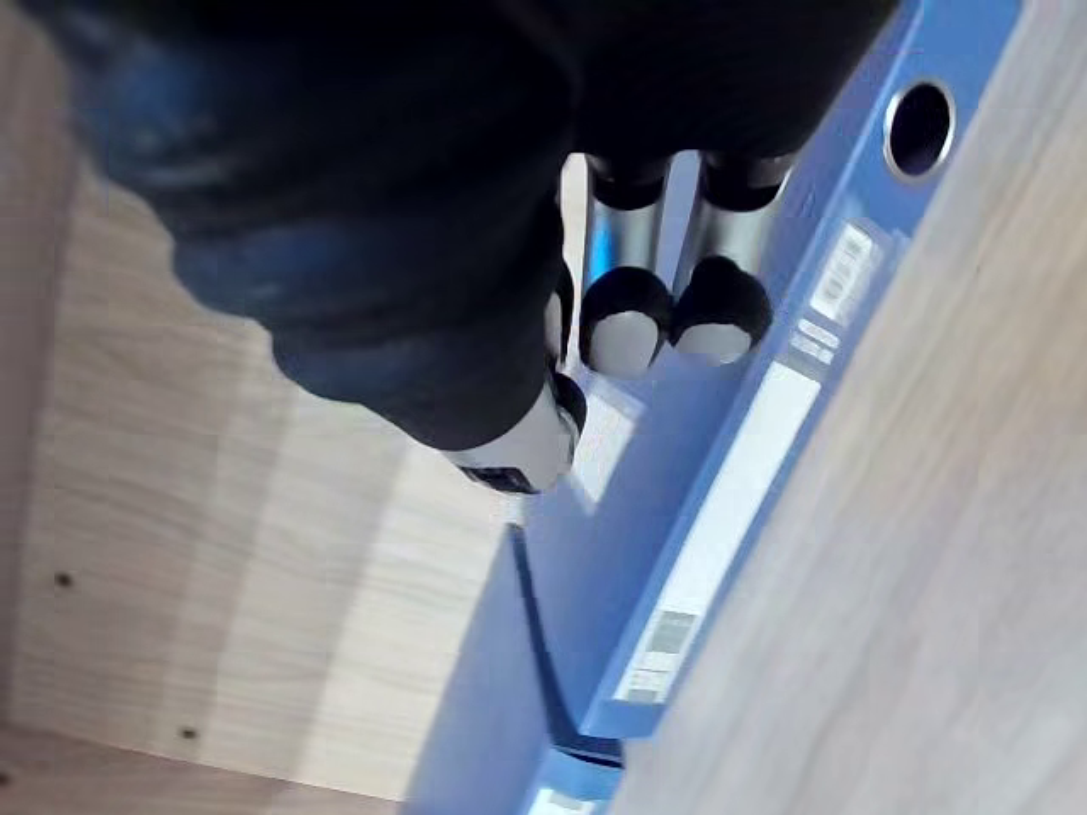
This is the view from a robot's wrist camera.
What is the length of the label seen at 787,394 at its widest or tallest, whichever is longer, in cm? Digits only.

14.9

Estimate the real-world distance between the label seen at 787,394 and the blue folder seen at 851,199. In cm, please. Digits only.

6.4

